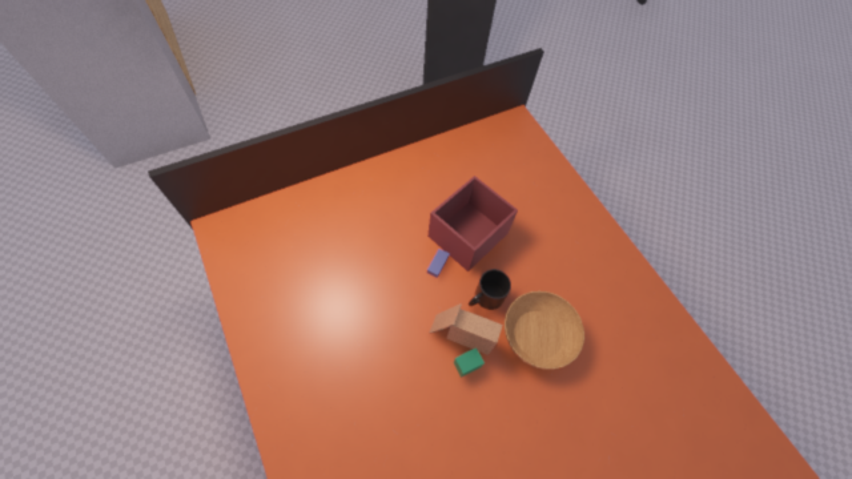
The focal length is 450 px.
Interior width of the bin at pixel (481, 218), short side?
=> Approx. 0.14 meters
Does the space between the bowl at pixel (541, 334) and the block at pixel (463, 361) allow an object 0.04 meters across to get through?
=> Yes
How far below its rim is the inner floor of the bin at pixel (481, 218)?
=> Approx. 0.12 meters
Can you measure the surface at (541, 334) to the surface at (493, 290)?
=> Approx. 0.16 meters
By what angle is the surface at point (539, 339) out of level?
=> Approx. 0 deg
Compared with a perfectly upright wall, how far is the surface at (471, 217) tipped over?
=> Approx. 89 deg
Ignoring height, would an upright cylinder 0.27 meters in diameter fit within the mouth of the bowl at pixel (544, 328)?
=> No
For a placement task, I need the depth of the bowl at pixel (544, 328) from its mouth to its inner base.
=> Approx. 0.05 meters
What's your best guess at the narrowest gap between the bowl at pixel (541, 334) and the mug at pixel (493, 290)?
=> Approx. 0.02 meters
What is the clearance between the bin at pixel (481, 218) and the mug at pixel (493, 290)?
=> Approx. 0.05 meters
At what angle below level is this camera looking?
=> Approx. 61 deg
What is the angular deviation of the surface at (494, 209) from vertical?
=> Approx. 0 deg
